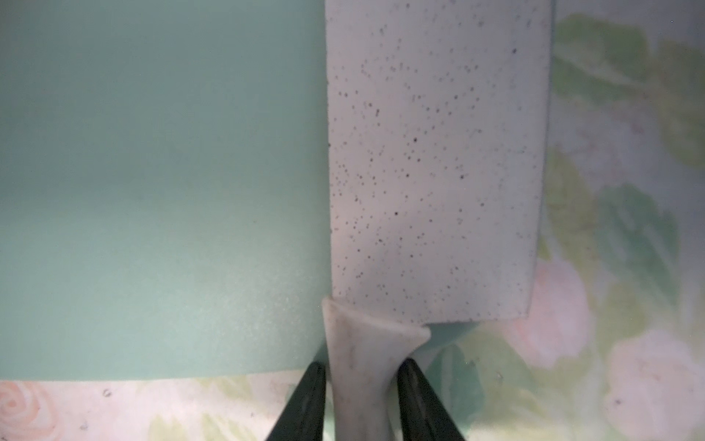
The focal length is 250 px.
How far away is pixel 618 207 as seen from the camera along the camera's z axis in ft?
0.27

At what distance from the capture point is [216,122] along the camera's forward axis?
0.286ft

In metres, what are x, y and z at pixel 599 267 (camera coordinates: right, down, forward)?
(0.087, 0.014, 0.087)

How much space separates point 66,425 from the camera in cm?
11.6

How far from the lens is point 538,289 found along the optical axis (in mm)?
89

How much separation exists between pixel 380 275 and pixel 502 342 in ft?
0.17

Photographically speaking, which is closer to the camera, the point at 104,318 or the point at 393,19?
the point at 393,19

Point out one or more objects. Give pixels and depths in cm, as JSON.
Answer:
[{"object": "floral mat", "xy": [629, 190], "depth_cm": 8.2}, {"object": "cutting board", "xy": [152, 190], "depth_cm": 9.2}, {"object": "knife", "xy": [434, 164], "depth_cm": 8.4}]

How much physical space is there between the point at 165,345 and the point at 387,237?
4.01 inches

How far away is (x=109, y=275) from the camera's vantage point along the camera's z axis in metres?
0.10

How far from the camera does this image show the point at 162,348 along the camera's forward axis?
104mm

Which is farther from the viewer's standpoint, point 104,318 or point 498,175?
point 104,318

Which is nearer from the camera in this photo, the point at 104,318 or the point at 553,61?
the point at 553,61

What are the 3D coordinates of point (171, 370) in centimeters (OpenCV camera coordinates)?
(-7.7, 5.9, 10.6)

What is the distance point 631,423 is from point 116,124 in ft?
0.72

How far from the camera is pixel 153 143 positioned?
9.0 cm

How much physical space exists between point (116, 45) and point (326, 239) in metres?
0.10

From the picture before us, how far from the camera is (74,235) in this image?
0.320 feet
